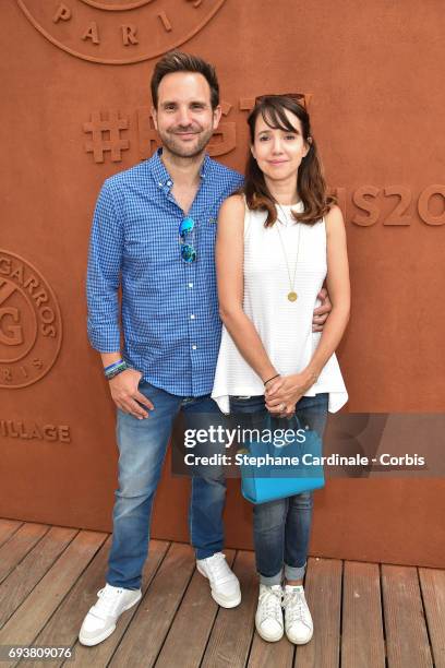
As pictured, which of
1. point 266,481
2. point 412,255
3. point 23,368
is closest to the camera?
point 266,481

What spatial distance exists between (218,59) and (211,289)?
959mm

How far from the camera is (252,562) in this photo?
279 cm

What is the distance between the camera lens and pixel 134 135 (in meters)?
2.54

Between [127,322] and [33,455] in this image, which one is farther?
[33,455]

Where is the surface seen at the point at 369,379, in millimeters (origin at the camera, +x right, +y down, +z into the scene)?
(633, 195, 2566)

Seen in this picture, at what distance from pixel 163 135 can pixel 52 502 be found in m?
2.01

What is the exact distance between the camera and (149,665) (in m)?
2.21

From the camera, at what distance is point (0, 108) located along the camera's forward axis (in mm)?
2641

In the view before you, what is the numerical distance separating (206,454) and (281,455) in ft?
1.59

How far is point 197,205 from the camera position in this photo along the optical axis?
216 centimetres

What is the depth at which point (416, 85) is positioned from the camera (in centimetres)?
225

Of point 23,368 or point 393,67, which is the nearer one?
point 393,67

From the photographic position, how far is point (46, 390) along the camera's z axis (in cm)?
296

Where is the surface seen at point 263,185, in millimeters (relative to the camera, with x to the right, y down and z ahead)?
(143, -520, 2078)

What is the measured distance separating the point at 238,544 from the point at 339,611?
0.61 m

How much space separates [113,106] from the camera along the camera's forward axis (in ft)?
8.31

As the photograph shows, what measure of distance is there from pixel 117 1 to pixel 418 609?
110 inches

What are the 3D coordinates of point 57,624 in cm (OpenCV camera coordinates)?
(-67, 118, 242)

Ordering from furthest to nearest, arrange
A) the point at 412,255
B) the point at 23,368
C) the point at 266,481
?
the point at 23,368, the point at 412,255, the point at 266,481

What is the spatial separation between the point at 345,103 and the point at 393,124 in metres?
0.20

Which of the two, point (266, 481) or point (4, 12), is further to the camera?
point (4, 12)

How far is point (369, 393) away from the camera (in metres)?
2.58
